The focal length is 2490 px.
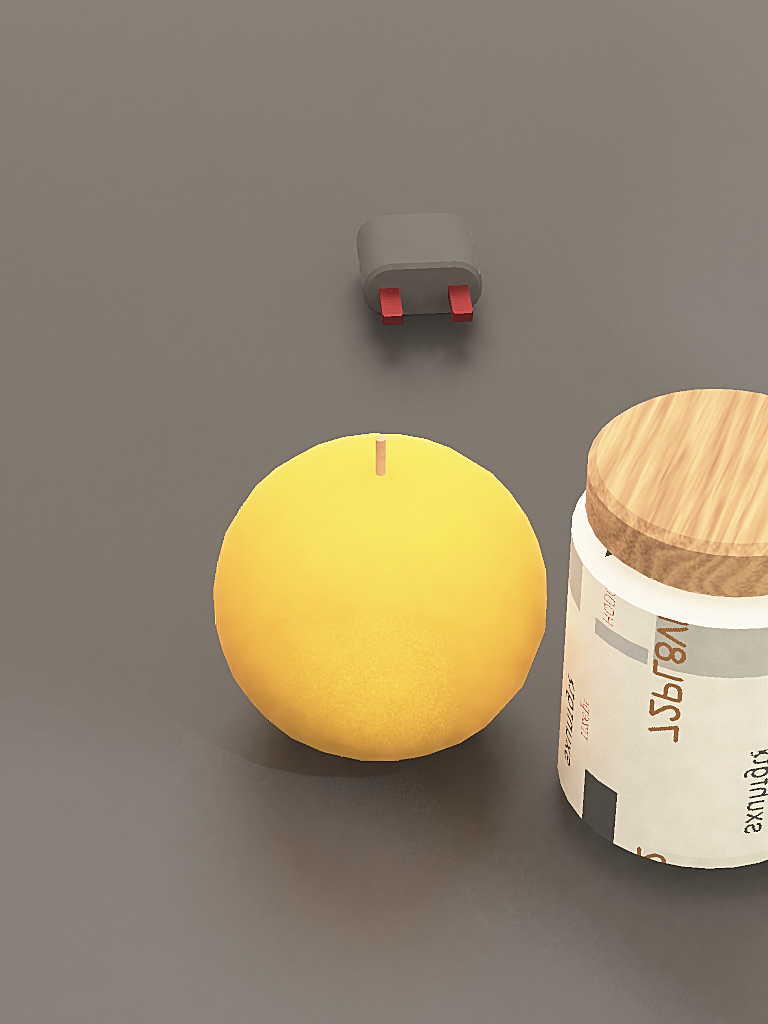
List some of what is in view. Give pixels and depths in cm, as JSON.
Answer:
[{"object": "plug", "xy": [419, 266], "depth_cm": 78.7}]

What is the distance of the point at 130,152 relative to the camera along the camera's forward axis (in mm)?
885

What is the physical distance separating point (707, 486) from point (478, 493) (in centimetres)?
6.8

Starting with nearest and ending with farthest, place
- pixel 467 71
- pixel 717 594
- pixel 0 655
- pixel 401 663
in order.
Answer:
1. pixel 717 594
2. pixel 401 663
3. pixel 0 655
4. pixel 467 71

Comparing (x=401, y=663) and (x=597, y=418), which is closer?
(x=401, y=663)

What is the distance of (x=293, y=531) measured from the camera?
23.34 inches

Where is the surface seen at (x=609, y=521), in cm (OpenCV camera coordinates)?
(5.0, 0.2, 55.5)

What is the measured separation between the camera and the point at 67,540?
0.705 metres

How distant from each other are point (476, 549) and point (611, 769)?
61 mm

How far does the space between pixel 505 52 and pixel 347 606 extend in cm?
41.8

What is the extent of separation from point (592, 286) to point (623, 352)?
0.130 feet

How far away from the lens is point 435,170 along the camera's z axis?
2.870 ft

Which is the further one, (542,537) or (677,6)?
(677,6)

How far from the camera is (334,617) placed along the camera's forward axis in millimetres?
584

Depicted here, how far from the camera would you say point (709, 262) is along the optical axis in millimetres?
826

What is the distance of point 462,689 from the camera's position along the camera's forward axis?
1.949ft

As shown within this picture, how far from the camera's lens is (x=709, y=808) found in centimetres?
58.2

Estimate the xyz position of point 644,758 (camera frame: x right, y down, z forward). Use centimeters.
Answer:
(6.0, 5.7, 57.8)
